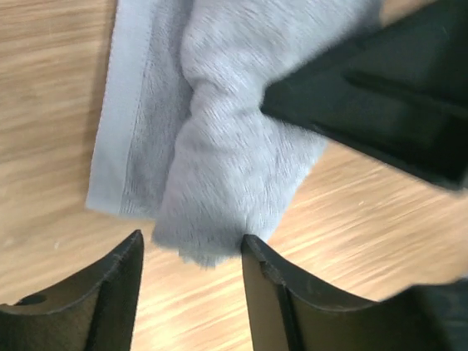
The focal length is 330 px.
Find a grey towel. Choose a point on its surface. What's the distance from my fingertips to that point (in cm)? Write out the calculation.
Where the fingertips would meet: at (195, 241), depth ≈ 14.9 cm
Grey towel: at (214, 170), depth ≈ 14.0 cm
Ahead = object depth - fingertip depth = 14.0 - 14.9 = -0.9 cm
Right of the fingertips ≈ 0.8 cm
Down from the fingertips ≈ -3.2 cm
Straight-line distance = √(ahead² + right² + down²) = √((-0.9)² + 0.8² + (-3.2)²) = 3.4 cm
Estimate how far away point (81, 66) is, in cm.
13.9
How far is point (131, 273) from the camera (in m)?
0.122
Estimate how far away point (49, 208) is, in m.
0.156
